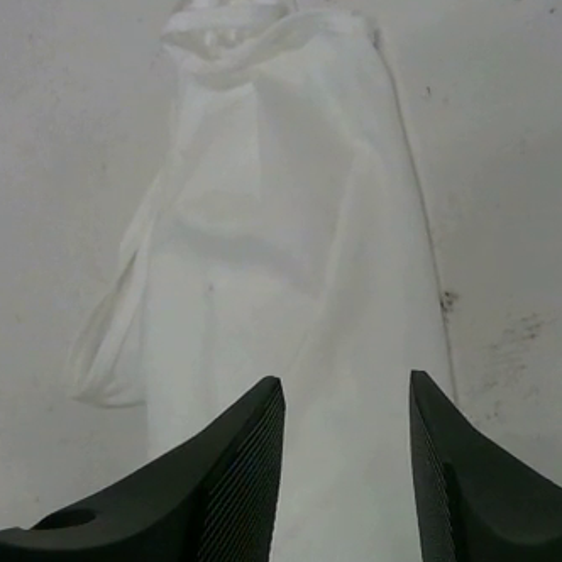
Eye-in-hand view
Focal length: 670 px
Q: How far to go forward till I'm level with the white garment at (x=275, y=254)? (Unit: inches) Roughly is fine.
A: about 4 in
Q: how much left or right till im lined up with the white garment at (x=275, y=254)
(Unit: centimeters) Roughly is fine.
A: left by 3 cm
